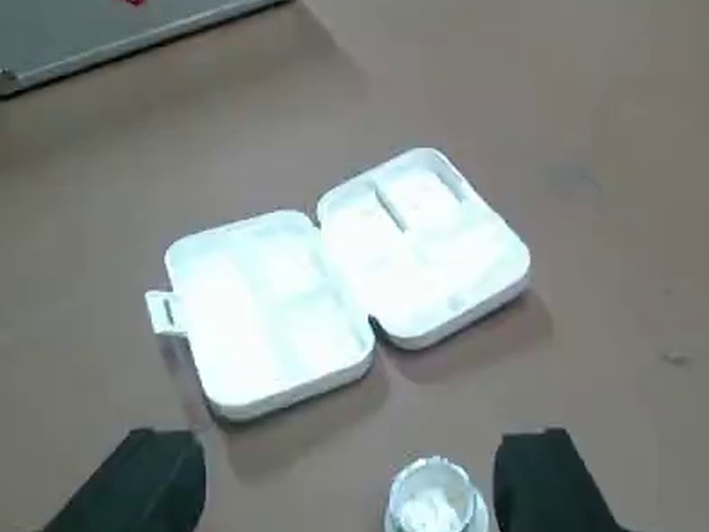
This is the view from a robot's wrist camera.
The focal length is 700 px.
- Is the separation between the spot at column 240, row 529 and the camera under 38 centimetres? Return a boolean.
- True
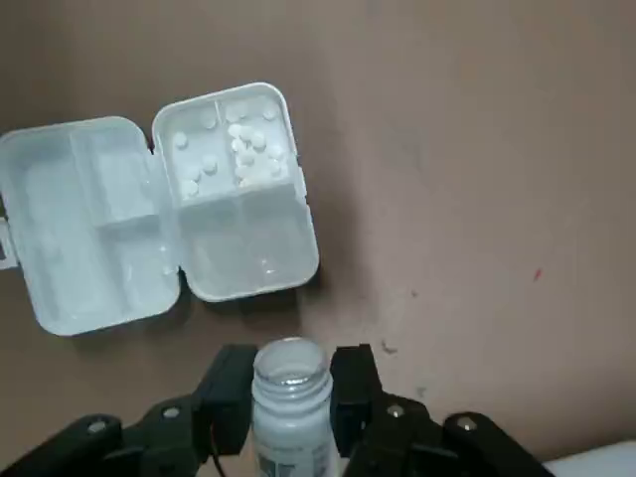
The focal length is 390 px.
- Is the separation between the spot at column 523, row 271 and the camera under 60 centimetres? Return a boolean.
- True
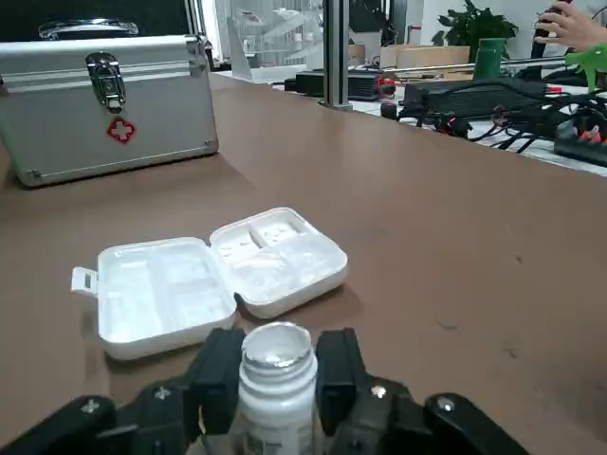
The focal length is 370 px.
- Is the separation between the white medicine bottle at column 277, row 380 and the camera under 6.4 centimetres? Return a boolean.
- False
